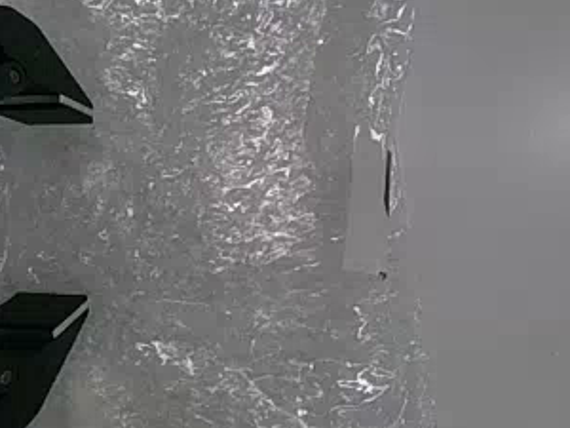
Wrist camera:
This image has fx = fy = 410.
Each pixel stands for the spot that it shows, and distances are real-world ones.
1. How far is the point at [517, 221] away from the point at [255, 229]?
About 13.2 cm
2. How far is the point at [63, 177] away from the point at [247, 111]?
About 8.4 cm
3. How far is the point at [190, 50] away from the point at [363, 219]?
About 10.8 cm
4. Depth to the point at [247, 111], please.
About 18.3 cm
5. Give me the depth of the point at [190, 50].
About 18.1 cm
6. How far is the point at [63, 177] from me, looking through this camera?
About 16.9 cm
